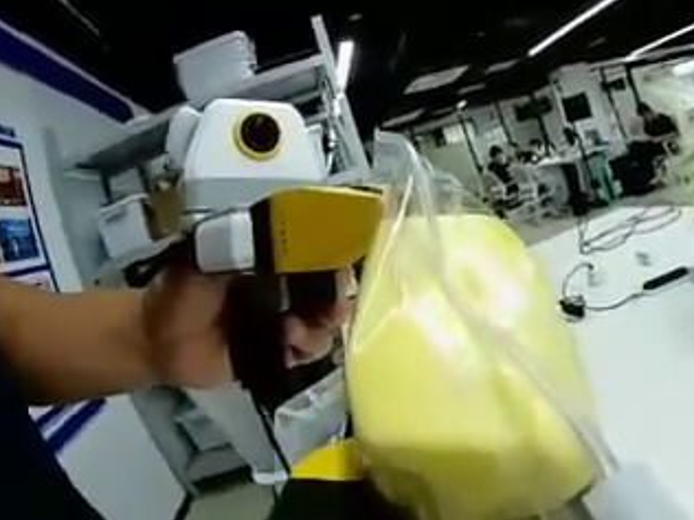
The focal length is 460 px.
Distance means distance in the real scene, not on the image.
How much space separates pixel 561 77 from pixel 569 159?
109.4 cm

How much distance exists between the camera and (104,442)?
1785mm

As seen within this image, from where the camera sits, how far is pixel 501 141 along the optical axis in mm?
5617

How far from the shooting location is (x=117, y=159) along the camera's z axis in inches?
87.09

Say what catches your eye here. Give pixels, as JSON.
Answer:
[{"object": "clear plastic bag", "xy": [462, 382]}]

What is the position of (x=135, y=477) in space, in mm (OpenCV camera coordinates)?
(-1059, 1017, 1867)

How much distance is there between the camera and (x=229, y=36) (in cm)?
209.0

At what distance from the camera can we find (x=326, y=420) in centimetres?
111.6

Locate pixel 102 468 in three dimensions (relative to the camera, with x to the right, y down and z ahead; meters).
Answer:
(-1.123, 0.901, 1.680)

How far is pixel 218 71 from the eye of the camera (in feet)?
6.811

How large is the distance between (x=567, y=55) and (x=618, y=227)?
5.245 meters

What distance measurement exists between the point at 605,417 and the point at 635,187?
5.070m

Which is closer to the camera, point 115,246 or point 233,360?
point 233,360

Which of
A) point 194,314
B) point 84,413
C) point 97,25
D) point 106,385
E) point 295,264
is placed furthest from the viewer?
point 97,25

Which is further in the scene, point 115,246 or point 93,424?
point 115,246

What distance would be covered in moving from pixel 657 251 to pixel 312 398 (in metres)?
0.969

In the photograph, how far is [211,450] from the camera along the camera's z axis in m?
2.363

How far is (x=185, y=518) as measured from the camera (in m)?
2.047
